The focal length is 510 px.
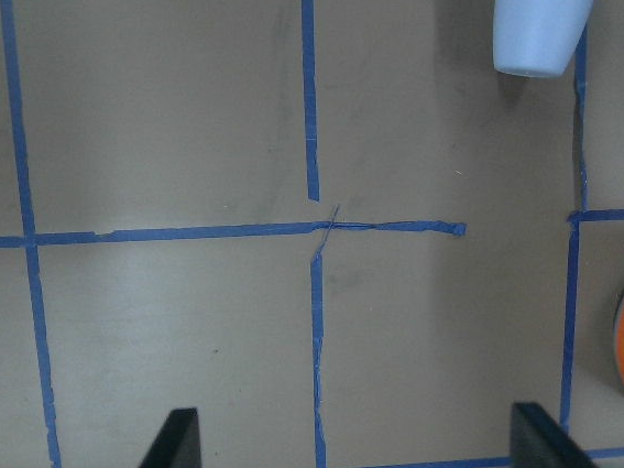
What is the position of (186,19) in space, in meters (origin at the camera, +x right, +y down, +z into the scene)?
(-0.103, -0.176, 0.416)

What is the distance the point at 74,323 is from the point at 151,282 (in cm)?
7.8

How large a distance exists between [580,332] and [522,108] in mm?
219

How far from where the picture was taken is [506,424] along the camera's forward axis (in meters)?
0.494

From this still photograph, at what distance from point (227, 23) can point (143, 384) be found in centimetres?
32.6

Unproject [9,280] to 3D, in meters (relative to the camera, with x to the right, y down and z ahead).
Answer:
(-0.263, 0.040, 0.444)

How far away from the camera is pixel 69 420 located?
470mm

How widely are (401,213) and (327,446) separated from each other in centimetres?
23.4

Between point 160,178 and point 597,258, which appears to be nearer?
point 160,178

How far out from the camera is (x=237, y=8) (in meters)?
0.417

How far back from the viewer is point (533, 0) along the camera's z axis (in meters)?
0.372

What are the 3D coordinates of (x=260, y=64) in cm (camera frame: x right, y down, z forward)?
(-4.3, -14.2, 42.5)

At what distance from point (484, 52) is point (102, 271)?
38.2 centimetres

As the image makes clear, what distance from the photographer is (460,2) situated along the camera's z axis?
42.6 centimetres

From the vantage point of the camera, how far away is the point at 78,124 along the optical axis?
42.5 cm

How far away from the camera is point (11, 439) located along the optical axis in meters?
0.471

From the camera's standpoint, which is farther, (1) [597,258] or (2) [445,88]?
(1) [597,258]

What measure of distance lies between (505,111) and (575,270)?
162 millimetres

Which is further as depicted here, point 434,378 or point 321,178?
point 434,378

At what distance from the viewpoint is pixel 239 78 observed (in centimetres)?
42.6

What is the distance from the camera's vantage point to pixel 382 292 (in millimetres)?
465
